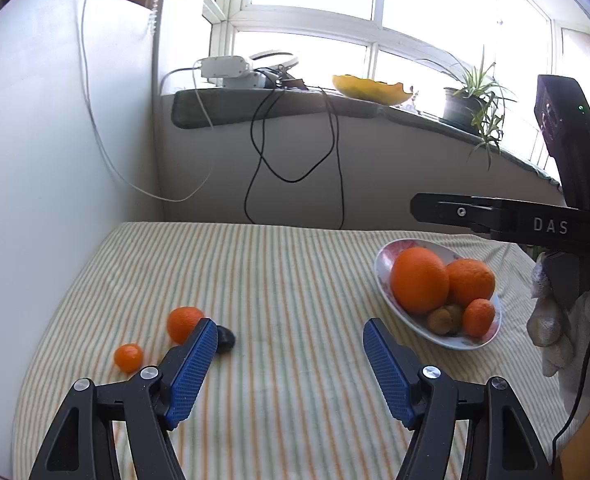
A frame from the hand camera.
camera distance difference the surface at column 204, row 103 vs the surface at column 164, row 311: 19.7cm.
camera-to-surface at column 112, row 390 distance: 5.8cm.
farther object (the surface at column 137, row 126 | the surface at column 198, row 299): The surface at column 137, row 126.
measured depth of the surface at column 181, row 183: 50.3cm.
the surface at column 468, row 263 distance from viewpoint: 23.1cm.
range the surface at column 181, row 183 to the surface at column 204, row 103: 18.2cm.
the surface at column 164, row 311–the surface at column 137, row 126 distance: 35.5cm.
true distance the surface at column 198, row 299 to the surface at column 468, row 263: 29.4cm.
